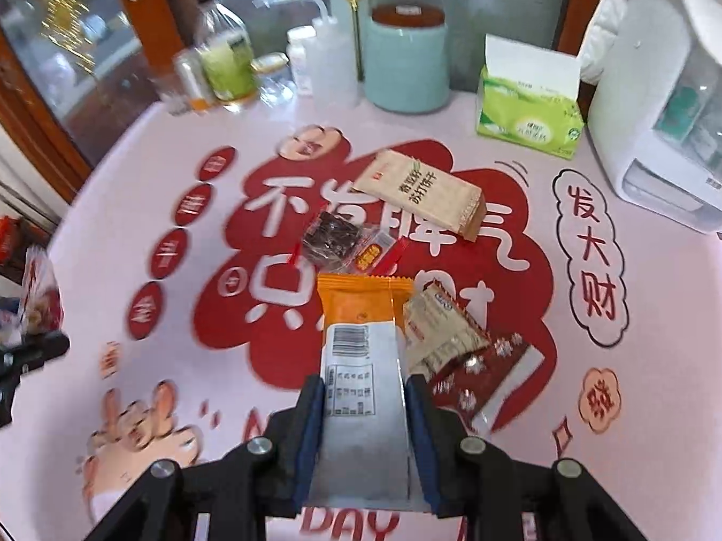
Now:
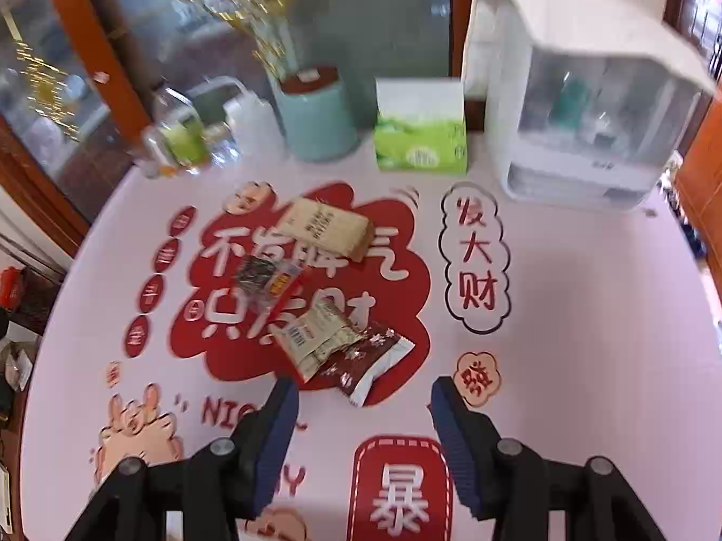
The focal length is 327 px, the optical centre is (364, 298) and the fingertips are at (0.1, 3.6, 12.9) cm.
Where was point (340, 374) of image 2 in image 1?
[459, 392]
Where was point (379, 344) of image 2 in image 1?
[507, 353]
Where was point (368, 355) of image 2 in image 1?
[496, 368]
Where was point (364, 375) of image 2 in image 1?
[493, 394]
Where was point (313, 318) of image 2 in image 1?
[421, 310]
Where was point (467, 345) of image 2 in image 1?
[592, 359]
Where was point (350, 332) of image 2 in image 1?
[474, 335]
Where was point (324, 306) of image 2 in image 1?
[436, 295]
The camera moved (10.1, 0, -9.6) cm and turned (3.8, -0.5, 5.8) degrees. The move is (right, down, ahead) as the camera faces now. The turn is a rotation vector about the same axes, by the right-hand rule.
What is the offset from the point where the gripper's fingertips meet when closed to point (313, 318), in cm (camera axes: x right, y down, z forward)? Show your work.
In image 1: (421, 310)
Lens distortion: small
With the camera's turn undone = (421, 310) rotated by (-3.8, 0.5, -5.8) degrees = (426, 326)
Parallax in x = 426 - 313 = 113 px
Pixels from centre = 426 - 364 = 62 px
Depth = (focal length * move right - pixels from centre * move ahead) / parallax = (327 * 10.1 - 62 * (-9.6)) / 113 = (3302.7 - (-595.2)) / 113 = 3897.9 / 113 = 34.5 cm
Right of the camera = (x - centre x) * depth / focal length = (313 - 364) * 34.5 / 327 = -5.4 cm
Down from the camera = (y - centre y) * depth / focal length = (318 - 298) * 34.5 / 327 = 2.1 cm
Offset = (right, down, depth) - fingertips = (-5.4, 2.1, 34.5) - (0.1, 3.6, 12.9) = (-5.5, -1.5, 21.6) cm
Is that point where the fingertips would close? no
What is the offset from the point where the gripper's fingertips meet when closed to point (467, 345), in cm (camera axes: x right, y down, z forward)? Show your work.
In image 1: (592, 359)
Lens distortion: too large to triangulate
Estimated depth ≈ 32.2 cm
Right of the camera ≈ 10.5 cm
Down from the camera ≈ 4.8 cm
Offset = (right, down, depth) - fingertips = (10.5, 4.8, 32.2) - (0.1, 3.6, 12.9) = (10.4, 1.2, 19.3) cm
Is that point where the fingertips would close? no
